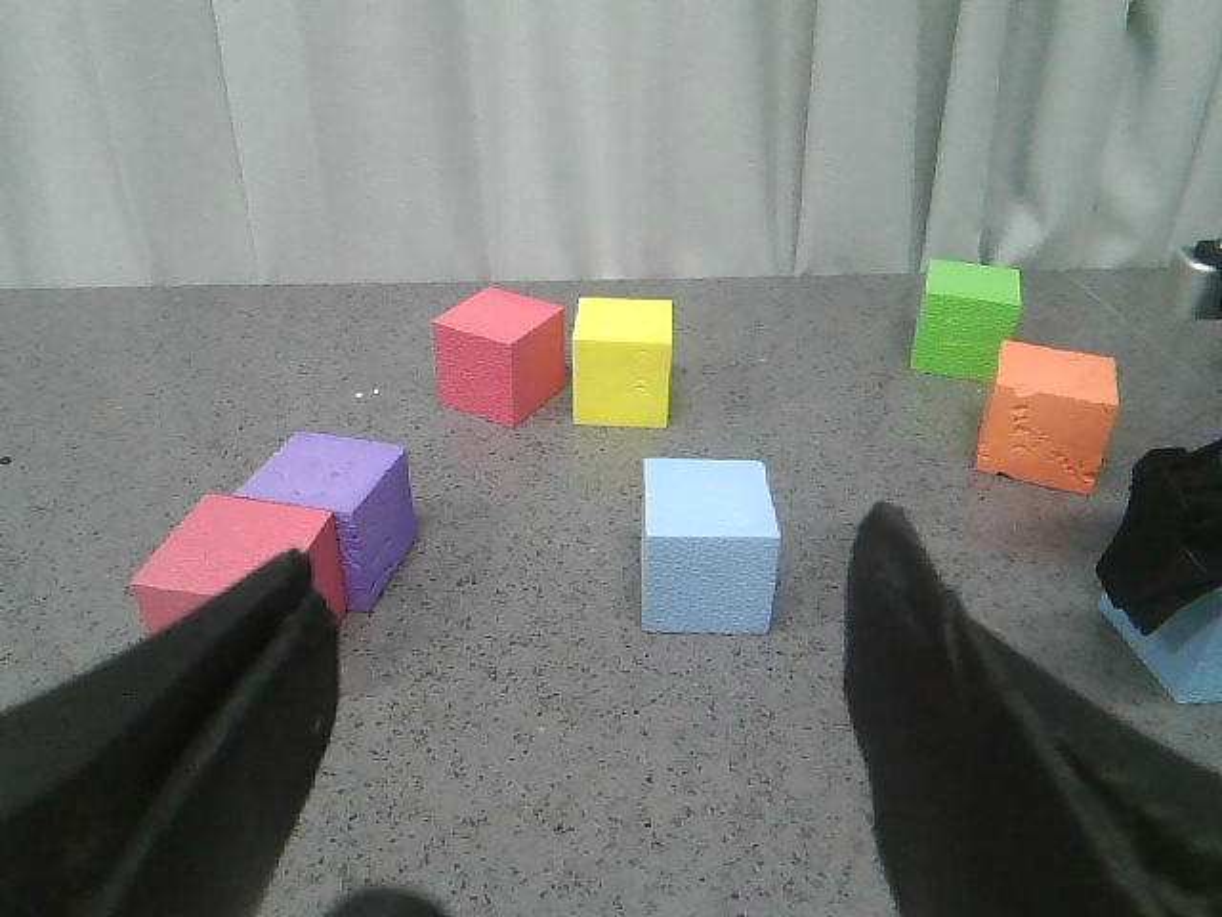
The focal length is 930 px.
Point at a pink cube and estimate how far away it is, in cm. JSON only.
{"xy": [499, 342], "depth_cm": 56.0}
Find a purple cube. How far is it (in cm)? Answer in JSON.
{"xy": [346, 476], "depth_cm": 44.2}
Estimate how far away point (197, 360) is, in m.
0.657
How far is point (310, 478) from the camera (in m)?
0.440
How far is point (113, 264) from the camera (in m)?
0.749
